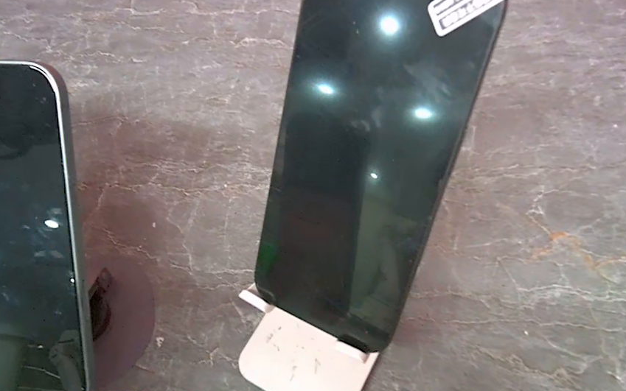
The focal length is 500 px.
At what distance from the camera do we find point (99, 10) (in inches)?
18.91

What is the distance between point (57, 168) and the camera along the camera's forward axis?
20.7 centimetres

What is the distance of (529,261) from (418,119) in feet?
0.509

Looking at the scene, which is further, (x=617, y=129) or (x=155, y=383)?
(x=617, y=129)

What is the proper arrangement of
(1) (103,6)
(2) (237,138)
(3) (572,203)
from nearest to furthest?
(3) (572,203) → (2) (237,138) → (1) (103,6)

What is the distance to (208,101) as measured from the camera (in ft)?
1.299

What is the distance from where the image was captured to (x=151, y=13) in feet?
1.544

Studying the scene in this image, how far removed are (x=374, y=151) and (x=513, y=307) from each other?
143mm

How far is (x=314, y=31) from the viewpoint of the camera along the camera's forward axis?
196mm

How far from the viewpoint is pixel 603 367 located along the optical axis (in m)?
0.256

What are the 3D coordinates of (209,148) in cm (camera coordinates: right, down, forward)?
(-7.6, -3.0, 36.7)

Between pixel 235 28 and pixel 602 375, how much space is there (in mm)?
367

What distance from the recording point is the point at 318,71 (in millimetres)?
198

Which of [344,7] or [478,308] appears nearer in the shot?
[344,7]

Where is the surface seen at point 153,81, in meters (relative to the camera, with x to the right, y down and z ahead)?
(-0.131, -0.085, 0.416)

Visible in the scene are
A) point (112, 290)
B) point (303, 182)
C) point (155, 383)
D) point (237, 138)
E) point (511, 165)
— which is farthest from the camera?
point (237, 138)

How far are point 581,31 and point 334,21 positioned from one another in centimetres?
31.1

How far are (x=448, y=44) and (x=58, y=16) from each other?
42.8 cm

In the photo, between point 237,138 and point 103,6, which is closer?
point 237,138

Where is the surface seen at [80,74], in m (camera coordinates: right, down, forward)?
(-0.196, -0.093, 0.427)

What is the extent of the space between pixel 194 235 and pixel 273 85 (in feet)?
0.461

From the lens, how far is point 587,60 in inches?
15.65

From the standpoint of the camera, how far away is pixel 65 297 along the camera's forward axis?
0.712 ft
